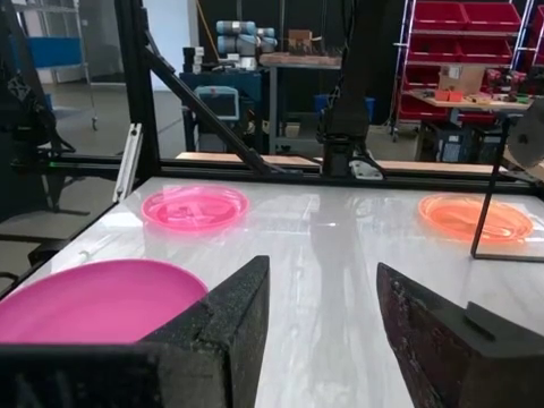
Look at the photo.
[INFO] camera depth of the surface at <414, 125>: 370 centimeters.
[INFO] the surface at <149, 309> distance from viewpoint: 34 centimeters.
[INFO] the surface at <5, 206> range from camera: 223 centimeters.
